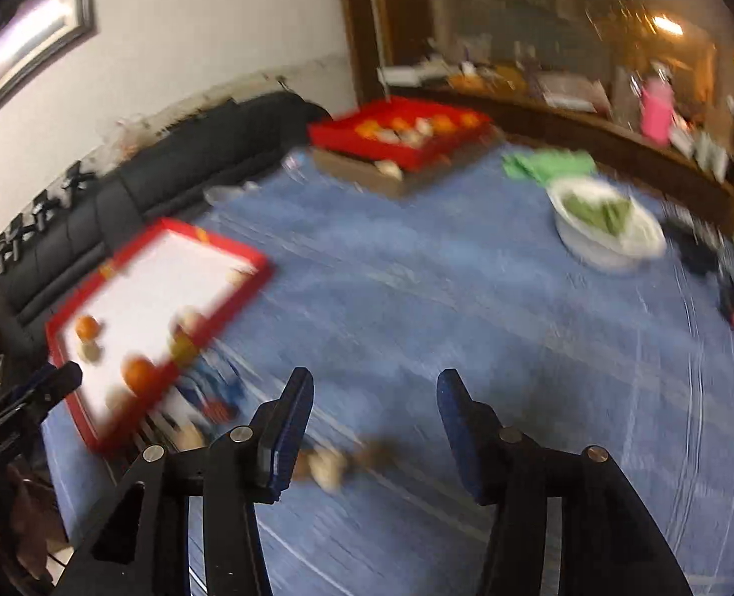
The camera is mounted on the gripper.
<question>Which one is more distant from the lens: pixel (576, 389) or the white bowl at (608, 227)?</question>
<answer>The more distant is the white bowl at (608, 227).</answer>
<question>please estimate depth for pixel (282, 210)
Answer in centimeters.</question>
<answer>Its depth is about 41.9 cm.</answer>
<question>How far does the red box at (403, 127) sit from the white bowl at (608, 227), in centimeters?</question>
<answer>The distance is about 34.8 cm.</answer>
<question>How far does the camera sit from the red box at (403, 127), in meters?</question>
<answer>About 0.449 m from the camera.</answer>
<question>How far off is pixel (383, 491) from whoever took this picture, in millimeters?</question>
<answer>I'd estimate 159 mm.</answer>
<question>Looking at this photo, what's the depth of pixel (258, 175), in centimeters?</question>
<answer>I'd say 112.8 cm.</answer>
